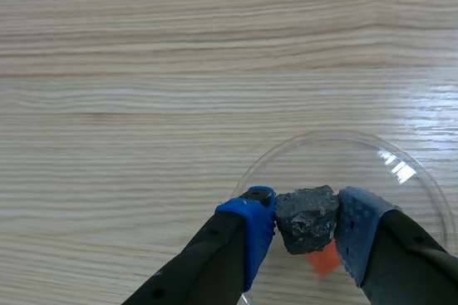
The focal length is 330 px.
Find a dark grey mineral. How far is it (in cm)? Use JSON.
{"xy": [305, 212], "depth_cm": 12.7}
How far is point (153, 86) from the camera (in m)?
0.164
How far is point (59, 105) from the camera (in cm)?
17.3
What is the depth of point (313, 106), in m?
0.149
